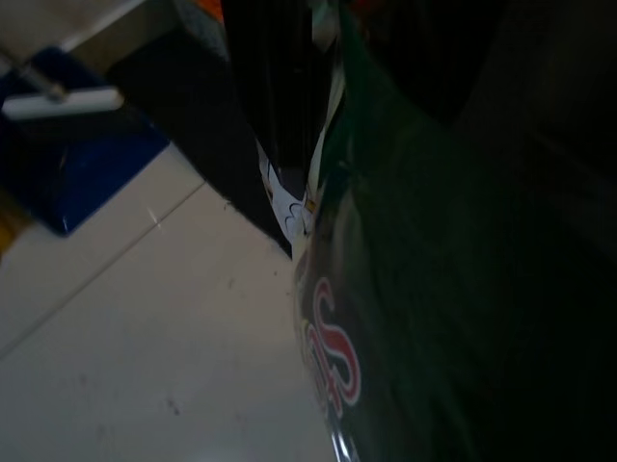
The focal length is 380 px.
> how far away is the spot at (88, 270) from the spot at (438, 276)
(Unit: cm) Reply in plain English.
Somewhere around 56.6 cm.
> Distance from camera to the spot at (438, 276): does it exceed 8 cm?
no
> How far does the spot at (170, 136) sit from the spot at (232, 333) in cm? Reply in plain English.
About 31.1 cm apart.
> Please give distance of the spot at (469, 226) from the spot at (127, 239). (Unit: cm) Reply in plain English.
Somewhere around 54.9 cm.
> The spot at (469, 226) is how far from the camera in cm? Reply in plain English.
6.5 cm from the camera.
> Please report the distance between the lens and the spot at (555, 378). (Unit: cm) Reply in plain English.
5.3 cm.
